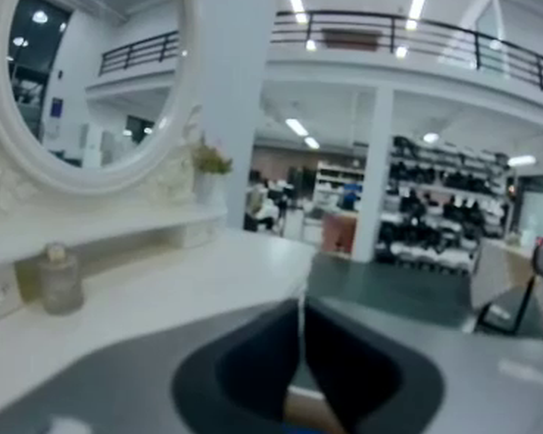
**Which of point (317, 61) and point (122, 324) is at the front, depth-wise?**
point (122, 324)

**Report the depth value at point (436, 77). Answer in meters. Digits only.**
2.01

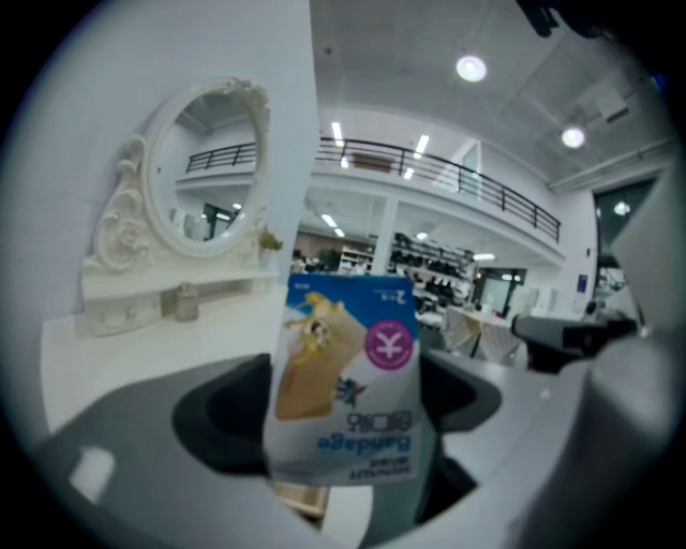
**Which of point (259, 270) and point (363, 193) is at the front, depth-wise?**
point (259, 270)

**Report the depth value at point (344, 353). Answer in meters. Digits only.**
0.08

